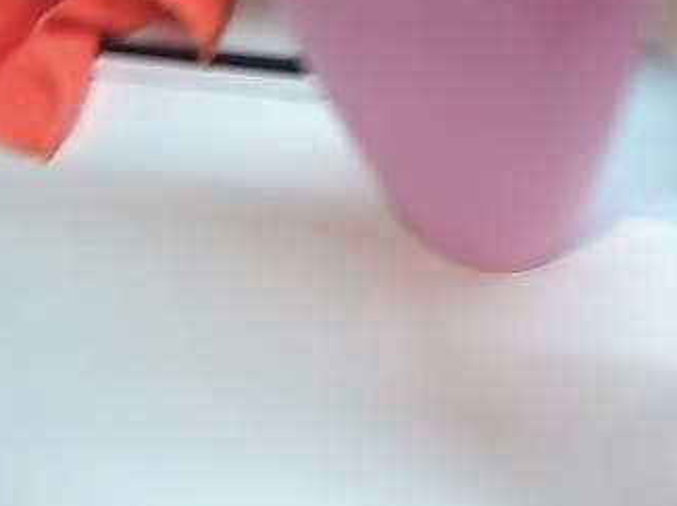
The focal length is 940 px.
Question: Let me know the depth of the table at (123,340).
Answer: 419 millimeters

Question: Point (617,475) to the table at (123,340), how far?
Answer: 216 millimeters

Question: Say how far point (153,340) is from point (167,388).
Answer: 26 millimeters

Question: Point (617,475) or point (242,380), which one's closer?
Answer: point (617,475)

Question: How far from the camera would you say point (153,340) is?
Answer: 414 millimeters

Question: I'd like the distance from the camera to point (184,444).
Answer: 378 millimeters

